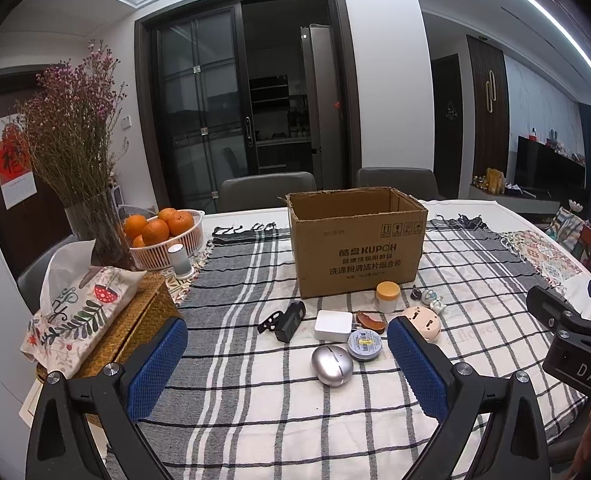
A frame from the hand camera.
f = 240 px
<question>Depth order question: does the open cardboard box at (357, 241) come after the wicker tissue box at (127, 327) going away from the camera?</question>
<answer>Yes</answer>
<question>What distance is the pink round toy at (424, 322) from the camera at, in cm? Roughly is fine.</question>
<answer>30 cm</answer>
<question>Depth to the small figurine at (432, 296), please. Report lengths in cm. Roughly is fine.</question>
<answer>36 cm</answer>
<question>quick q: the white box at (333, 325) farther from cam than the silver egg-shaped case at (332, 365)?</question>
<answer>Yes</answer>
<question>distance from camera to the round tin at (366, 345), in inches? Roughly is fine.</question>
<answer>12 in</answer>
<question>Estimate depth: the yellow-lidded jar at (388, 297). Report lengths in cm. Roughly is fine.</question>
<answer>36 cm</answer>
